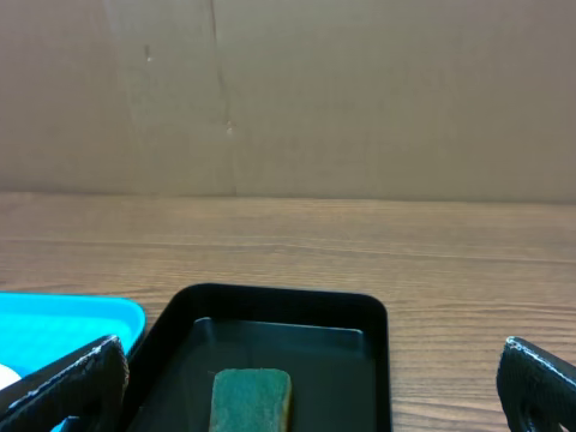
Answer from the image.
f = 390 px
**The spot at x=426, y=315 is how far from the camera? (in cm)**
It's roughly 37.0 centimetres from the lens.

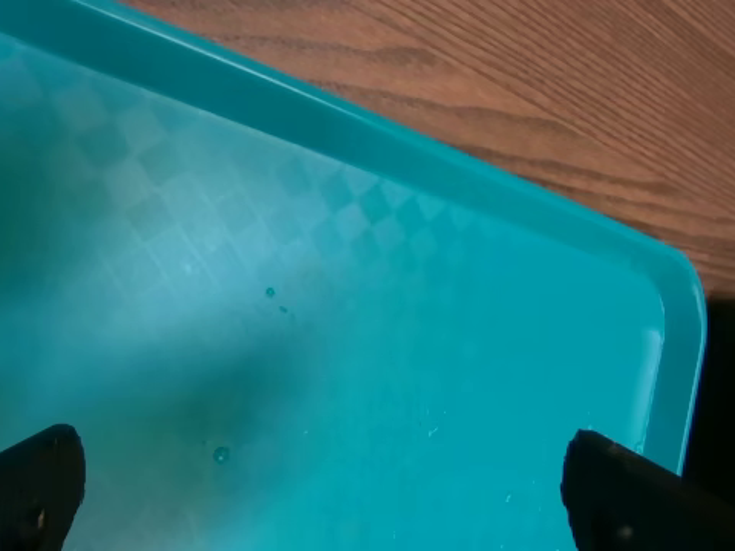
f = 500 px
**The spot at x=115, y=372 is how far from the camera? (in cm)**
It's roughly 15.0 centimetres from the lens.

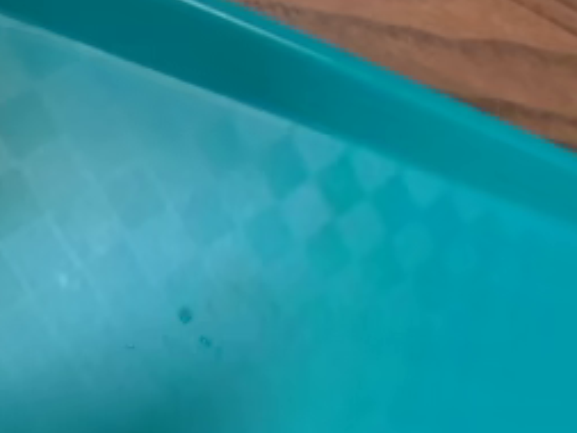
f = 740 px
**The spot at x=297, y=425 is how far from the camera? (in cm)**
It's roughly 18.9 centimetres from the lens.

